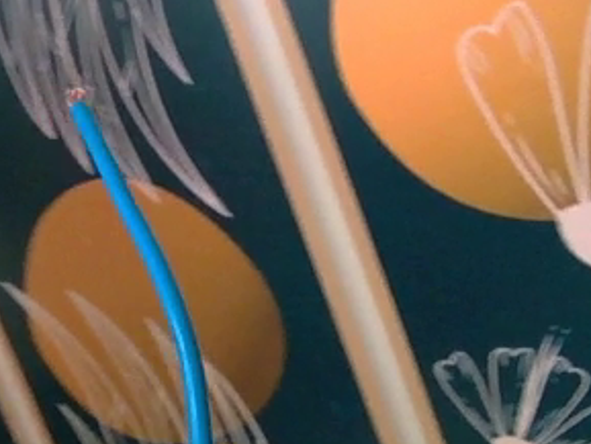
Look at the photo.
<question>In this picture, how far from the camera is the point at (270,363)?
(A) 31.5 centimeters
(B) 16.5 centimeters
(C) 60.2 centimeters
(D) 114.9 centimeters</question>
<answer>(C) 60.2 centimeters</answer>
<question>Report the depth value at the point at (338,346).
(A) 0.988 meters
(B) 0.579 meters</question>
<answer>(B) 0.579 meters</answer>
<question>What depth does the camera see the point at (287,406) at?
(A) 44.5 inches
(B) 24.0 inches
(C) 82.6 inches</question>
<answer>(B) 24.0 inches</answer>
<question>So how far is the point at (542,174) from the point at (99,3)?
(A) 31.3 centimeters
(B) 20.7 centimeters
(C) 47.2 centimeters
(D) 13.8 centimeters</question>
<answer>(A) 31.3 centimeters</answer>
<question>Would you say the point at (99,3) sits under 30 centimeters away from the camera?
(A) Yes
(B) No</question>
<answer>(B) No</answer>
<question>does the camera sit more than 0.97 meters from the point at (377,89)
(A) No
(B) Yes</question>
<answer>(A) No</answer>
